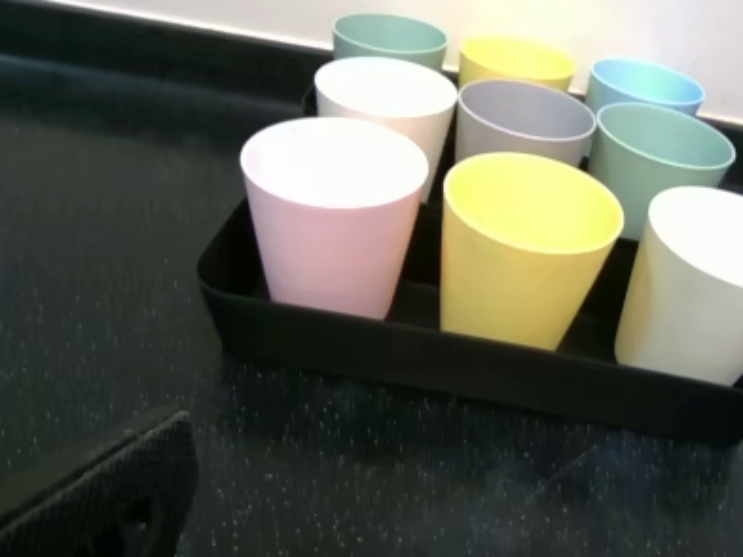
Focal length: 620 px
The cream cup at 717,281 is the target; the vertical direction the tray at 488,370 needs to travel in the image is up.
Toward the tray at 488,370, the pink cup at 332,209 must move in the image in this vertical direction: down.
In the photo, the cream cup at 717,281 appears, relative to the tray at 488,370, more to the right.
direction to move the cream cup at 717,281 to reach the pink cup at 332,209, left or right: left
